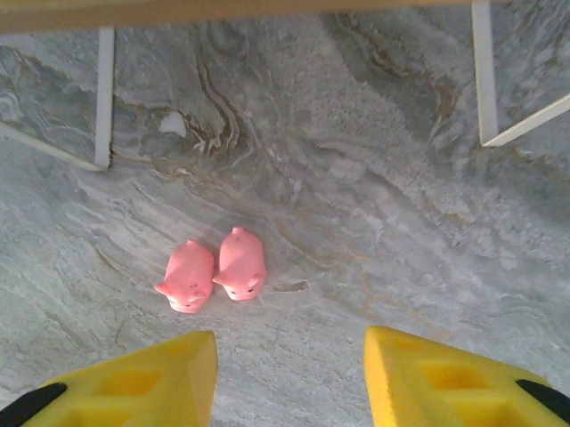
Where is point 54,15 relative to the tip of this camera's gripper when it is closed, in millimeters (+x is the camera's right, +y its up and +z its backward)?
(-69, 94, -7)

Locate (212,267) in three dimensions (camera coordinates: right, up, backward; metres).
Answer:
(-0.050, -0.036, -0.234)

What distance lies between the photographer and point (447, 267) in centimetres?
23.7

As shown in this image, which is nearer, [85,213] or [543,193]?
[543,193]

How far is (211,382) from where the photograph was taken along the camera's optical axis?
89mm

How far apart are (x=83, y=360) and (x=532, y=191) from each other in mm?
339

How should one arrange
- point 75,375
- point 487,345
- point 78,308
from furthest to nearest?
point 78,308 > point 487,345 > point 75,375

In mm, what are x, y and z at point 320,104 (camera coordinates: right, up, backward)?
(25, 80, -254)

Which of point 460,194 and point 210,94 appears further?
point 210,94

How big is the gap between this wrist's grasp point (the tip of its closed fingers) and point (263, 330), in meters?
0.157

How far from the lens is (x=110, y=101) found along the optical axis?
0.265 meters

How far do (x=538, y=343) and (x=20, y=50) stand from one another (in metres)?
0.441

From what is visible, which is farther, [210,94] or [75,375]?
[210,94]

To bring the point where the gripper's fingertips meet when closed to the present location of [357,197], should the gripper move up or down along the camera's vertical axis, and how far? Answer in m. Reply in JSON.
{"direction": "up", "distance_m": 0.047}

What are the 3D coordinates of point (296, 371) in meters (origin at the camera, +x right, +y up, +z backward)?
(0.007, -0.108, -0.238)

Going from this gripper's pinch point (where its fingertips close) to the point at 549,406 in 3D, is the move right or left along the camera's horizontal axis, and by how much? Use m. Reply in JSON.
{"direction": "right", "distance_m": 0.041}

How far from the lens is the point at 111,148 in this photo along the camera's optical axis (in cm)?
26.3

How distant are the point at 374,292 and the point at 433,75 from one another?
162 mm

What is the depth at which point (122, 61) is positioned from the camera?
269 mm

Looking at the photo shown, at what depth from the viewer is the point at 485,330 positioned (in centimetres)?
23.1

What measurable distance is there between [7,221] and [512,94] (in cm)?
38.6

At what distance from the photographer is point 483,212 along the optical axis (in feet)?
0.783

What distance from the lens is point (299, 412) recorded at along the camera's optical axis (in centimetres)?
23.5

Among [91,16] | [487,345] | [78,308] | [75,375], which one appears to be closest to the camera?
[75,375]

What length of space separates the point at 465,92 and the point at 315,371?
0.734ft

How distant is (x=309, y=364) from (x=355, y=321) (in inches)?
1.70

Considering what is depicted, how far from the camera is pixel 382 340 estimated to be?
8.1cm
